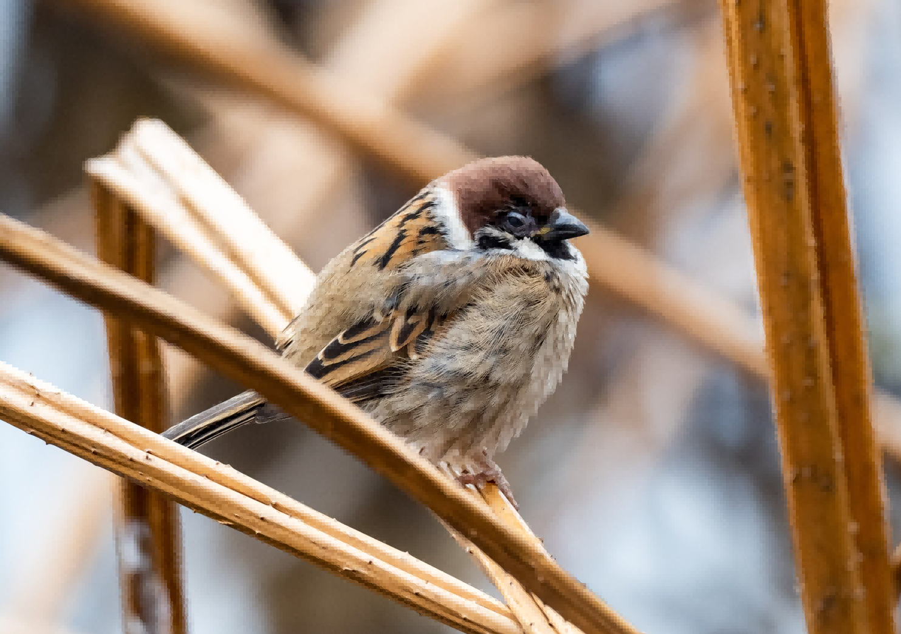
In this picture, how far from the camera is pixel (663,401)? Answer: 0.405 meters
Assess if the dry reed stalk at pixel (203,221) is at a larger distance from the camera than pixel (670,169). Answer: no
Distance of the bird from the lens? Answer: 0.318 meters
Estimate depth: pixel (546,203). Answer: 0.321 meters
